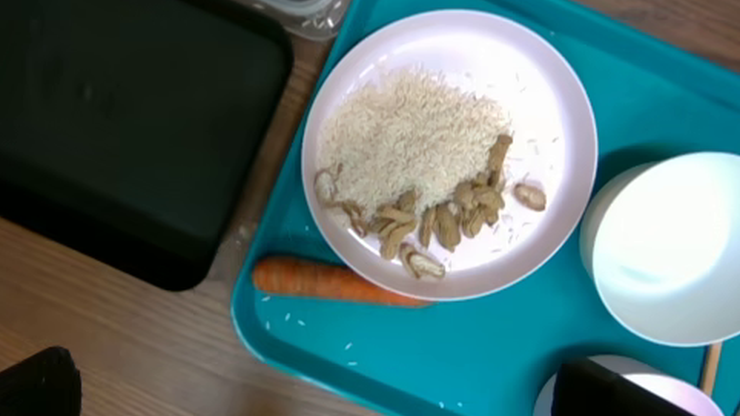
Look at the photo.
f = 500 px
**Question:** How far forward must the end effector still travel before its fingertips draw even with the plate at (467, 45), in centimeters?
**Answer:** 25.4 cm in the pointing direction.

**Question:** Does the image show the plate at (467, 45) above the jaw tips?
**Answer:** Yes.

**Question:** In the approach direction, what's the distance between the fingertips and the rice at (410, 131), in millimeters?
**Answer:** About 244 mm, forward only.

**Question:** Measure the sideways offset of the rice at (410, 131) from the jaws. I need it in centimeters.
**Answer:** Roughly 6.0 cm right for the rice at (410, 131).

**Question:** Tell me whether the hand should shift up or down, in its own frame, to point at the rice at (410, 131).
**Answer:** You'd move down.

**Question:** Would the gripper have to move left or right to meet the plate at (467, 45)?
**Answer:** Going by the photo, right.

